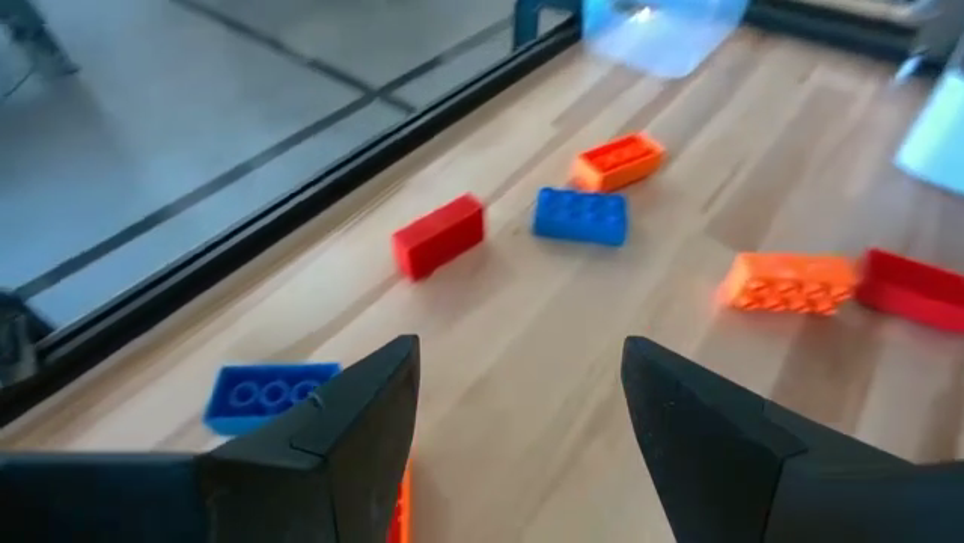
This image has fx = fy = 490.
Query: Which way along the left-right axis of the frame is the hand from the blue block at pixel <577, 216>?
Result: left
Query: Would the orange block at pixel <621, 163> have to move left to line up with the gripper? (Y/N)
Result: Y
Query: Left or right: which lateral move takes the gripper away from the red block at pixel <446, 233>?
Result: right
